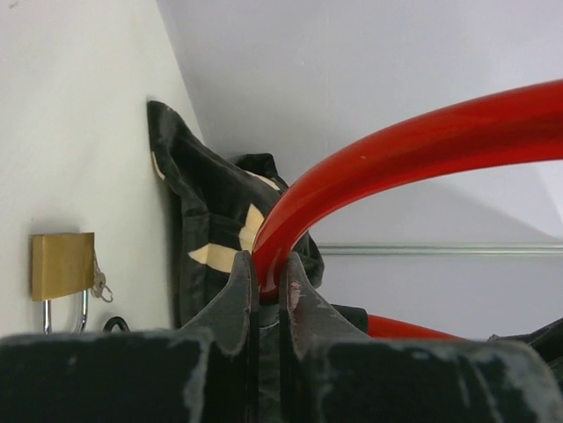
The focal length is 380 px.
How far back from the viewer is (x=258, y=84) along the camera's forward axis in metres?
0.660

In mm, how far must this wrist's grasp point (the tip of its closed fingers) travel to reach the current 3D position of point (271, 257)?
30

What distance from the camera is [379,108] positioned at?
693 mm

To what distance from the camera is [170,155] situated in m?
0.515

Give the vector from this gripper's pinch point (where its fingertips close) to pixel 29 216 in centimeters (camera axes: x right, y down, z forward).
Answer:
(-18.7, -1.5, 13.4)

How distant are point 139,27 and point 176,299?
0.379 m

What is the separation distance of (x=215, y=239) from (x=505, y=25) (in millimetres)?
525

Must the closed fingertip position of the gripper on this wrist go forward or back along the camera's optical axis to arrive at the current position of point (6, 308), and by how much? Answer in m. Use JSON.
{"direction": "forward", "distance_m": 0.112}

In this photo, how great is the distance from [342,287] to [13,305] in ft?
2.818

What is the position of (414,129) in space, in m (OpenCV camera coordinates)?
(0.027, -0.016, 0.076)

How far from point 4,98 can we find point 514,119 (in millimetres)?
312

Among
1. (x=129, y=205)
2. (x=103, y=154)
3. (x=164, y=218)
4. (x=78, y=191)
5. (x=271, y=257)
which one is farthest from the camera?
(x=164, y=218)

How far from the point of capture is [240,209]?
54.4cm

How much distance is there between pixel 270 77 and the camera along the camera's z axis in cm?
64.8

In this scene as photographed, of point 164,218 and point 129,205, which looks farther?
point 164,218

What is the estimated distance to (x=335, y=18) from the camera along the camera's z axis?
56.0cm

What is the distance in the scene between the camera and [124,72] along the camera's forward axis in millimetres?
429

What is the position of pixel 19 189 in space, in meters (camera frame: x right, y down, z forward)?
(-0.192, -0.016, 0.274)

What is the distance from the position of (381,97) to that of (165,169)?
1.310 ft

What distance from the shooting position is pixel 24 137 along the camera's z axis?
279mm

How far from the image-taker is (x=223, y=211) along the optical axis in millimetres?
537

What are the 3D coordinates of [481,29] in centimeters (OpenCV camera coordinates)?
(29.6, -26.9, 56.3)

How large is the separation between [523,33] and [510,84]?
0.091 meters

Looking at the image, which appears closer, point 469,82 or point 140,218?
point 140,218

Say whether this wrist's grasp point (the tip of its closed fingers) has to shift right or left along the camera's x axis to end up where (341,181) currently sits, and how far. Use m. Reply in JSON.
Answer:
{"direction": "right", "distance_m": 0.018}

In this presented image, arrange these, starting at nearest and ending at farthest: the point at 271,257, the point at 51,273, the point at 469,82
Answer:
the point at 271,257 → the point at 51,273 → the point at 469,82

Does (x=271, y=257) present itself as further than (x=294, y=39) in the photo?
No
